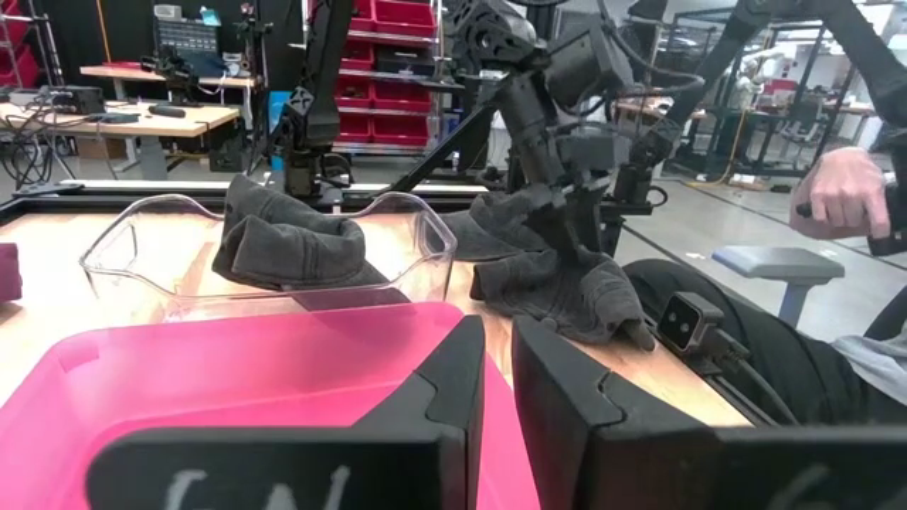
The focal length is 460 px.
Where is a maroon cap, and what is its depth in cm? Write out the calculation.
Pixel: (10, 281)
Edges: (11, 244), (11, 299)
Size in the image = 299 - 244 = 55 px
Actual size ≈ 5.0 cm
Distance from the camera = focal length × actual size / size in the image = 460 × 5.0 / 55 = 41.8 cm
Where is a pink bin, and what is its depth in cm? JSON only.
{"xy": [301, 369], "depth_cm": 31.9}
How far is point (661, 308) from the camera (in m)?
0.521
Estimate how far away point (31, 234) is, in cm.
56.4
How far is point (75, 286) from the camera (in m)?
0.462
